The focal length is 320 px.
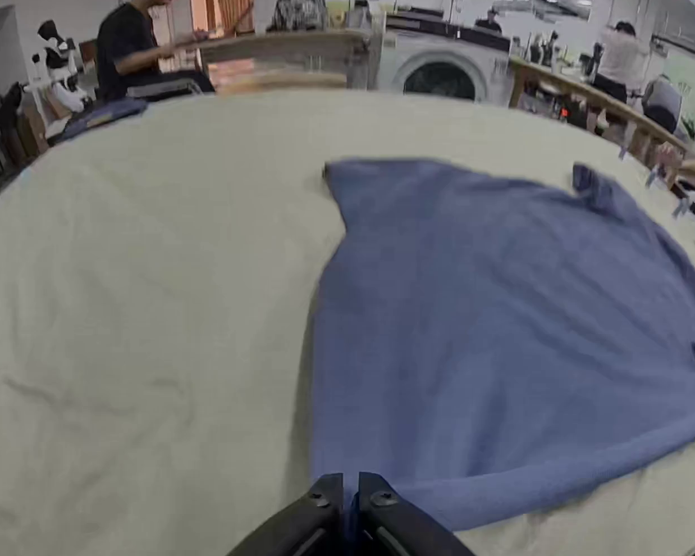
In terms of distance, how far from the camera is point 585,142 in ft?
2.63

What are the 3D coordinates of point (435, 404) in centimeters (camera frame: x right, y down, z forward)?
(6.3, 8.7, 20.6)

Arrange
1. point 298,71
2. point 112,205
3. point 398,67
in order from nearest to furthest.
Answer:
point 112,205
point 398,67
point 298,71

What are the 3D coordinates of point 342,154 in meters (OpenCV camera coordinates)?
(-0.007, -0.194, 0.482)

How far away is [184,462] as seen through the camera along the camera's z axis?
0.17m

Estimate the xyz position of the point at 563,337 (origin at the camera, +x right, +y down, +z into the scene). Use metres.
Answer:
(0.208, 0.048, 0.258)

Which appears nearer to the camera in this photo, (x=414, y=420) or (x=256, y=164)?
(x=414, y=420)

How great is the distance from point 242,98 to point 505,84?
1.23m

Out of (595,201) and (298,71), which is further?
(298,71)

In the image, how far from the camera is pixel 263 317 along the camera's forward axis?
0.848ft

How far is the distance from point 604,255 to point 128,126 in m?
1.03

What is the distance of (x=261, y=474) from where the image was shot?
175 millimetres

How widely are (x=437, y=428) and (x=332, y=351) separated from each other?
9.5cm

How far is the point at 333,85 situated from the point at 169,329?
5.376 feet

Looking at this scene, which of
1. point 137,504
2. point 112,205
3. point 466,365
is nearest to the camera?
point 137,504

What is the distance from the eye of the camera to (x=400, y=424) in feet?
0.65

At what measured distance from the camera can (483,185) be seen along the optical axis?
0.43 m

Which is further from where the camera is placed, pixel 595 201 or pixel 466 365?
pixel 595 201

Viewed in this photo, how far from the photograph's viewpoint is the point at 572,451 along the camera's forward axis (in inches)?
6.57

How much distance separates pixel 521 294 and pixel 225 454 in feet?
0.98

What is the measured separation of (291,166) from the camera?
1.458 ft

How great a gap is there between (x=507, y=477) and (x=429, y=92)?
5.273 ft

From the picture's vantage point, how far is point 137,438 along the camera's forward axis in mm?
180
